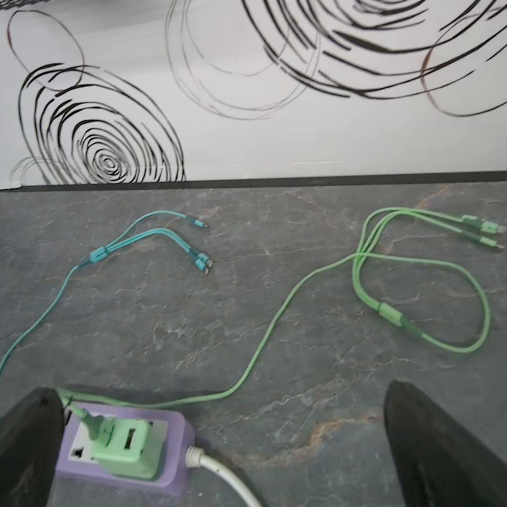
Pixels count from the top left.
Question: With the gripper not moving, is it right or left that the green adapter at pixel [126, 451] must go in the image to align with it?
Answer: Right

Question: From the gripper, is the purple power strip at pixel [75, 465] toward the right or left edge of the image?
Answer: Left

